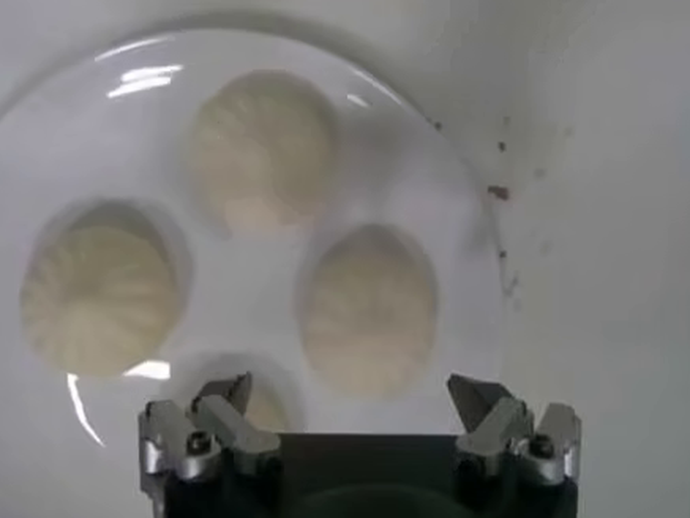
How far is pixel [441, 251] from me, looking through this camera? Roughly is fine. 31 cm
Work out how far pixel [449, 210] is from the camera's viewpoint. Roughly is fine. 31 cm
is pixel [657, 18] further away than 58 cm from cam no
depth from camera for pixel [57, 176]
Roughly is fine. 27 cm
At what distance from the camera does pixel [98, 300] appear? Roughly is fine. 26 cm
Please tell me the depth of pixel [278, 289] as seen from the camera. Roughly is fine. 31 cm
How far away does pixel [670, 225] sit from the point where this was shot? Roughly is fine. 35 cm
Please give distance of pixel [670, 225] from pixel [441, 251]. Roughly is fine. 16 cm
